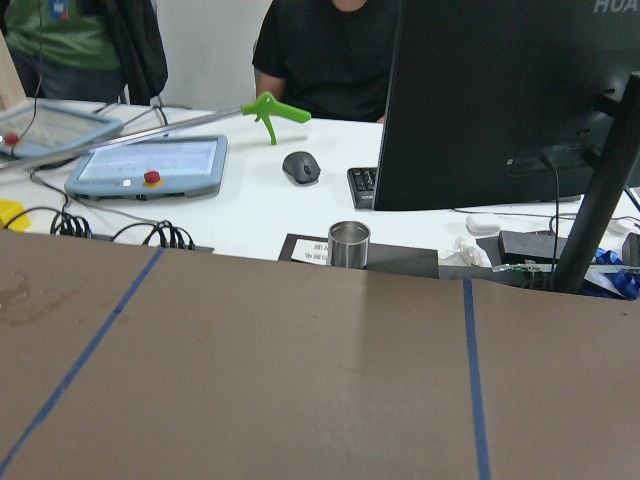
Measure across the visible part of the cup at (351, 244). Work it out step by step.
Real size ≈ 5.4 cm
Endpoints: (328, 243), (368, 245)
Size in the image = √((368 − 328)² + (245 − 243)²) = 40 px
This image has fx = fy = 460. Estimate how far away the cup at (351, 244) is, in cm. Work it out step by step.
Depth = focal length × real size / size in the image = 460 × 5.4 / 40 = 62.1 cm
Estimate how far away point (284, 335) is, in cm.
50.3
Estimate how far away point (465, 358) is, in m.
0.483
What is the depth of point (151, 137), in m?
1.029
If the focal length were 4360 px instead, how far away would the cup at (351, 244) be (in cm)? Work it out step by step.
Depth = focal length × real size / size in the image = 4360 × 5.4 / 40 = 588.6 cm
